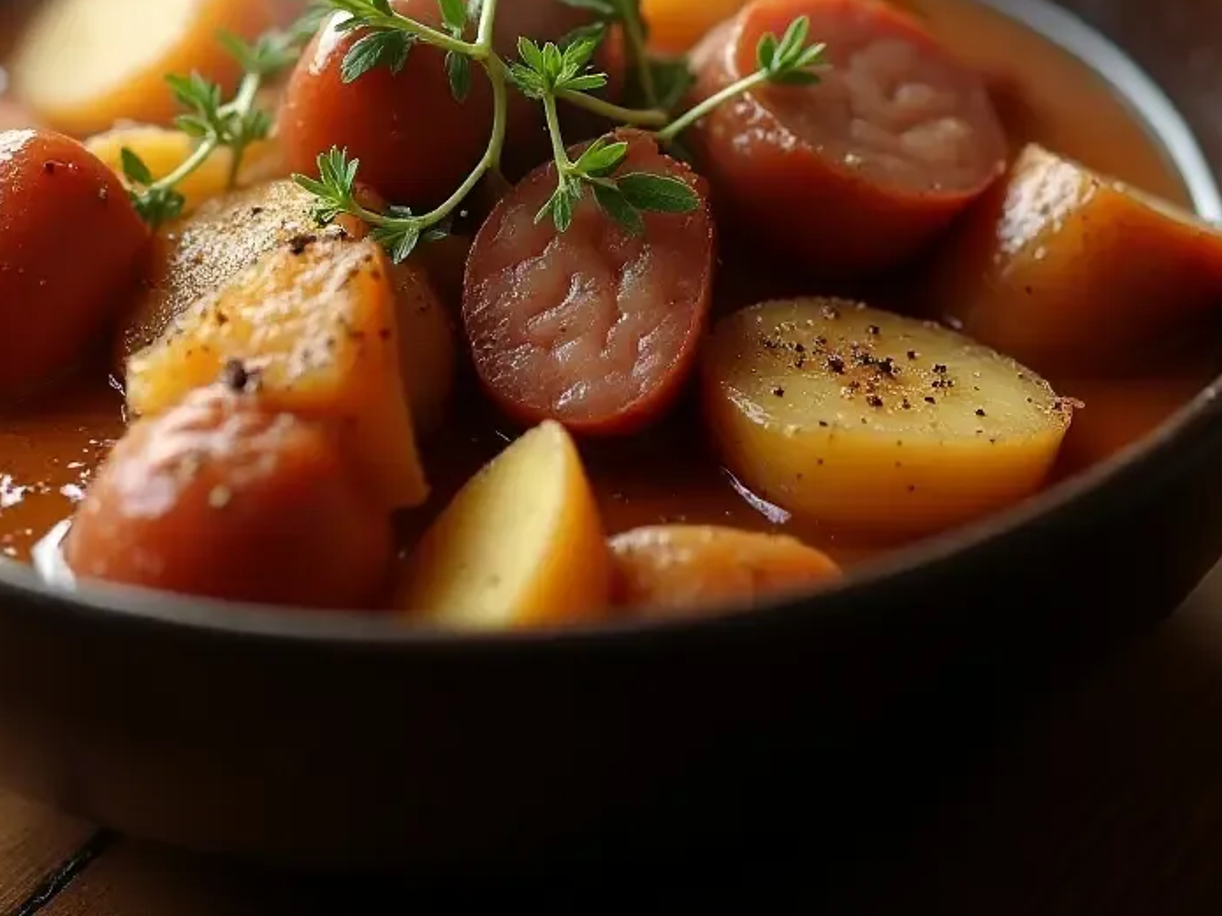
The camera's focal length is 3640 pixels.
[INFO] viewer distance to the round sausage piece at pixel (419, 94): 384 millimeters
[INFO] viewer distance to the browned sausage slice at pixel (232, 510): 334 millimeters
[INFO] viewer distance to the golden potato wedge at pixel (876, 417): 374 millimeters
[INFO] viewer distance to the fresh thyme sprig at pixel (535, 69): 381 millimeters
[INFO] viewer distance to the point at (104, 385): 390 millimeters
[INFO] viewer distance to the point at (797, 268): 403 millimeters
